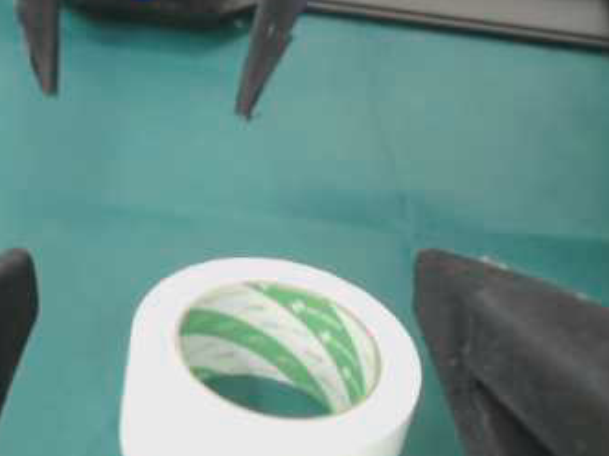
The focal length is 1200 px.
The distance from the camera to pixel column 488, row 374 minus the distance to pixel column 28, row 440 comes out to -30.7 cm.
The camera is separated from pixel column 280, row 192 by 60.9 cm.
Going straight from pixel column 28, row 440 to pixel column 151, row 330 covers 6.4 cm.
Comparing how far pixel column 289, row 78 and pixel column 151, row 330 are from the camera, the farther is pixel column 289, row 78.
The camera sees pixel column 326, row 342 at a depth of 47.2 cm.
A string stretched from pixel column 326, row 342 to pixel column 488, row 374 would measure 34.6 cm.
